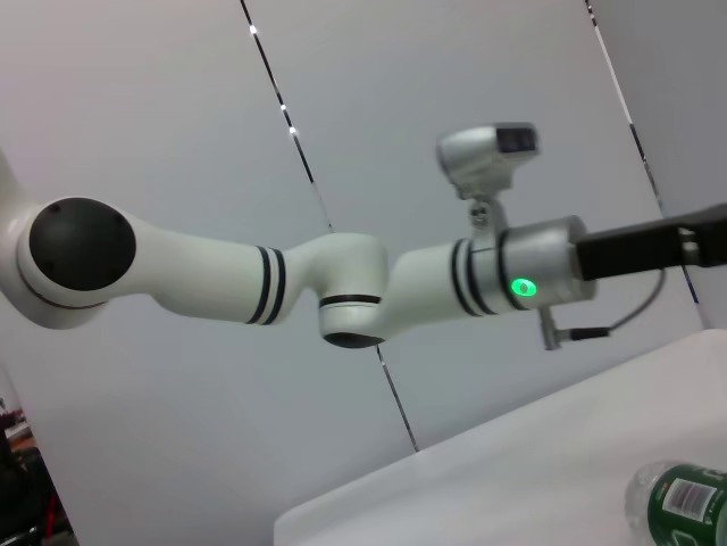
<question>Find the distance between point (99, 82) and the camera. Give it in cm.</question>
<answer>79.0</answer>
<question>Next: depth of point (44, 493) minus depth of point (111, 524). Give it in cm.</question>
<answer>286.9</answer>
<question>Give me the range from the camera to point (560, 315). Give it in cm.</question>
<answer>88.9</answer>
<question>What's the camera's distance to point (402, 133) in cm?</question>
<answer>84.6</answer>
